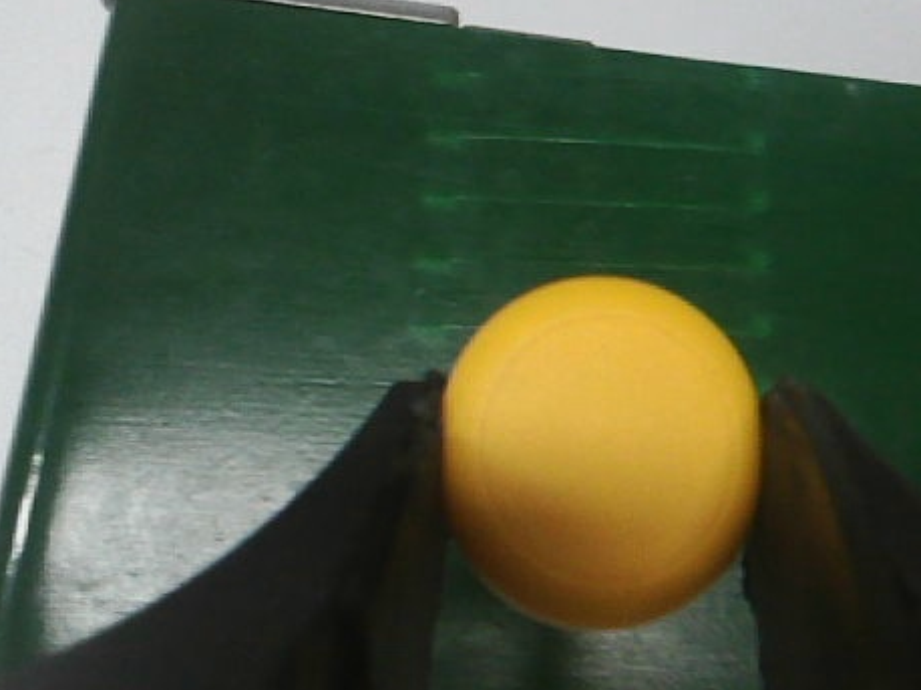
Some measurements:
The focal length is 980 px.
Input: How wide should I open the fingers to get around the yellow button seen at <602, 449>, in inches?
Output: 1.4 in.
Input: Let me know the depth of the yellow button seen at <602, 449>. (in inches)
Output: 4.4 in.
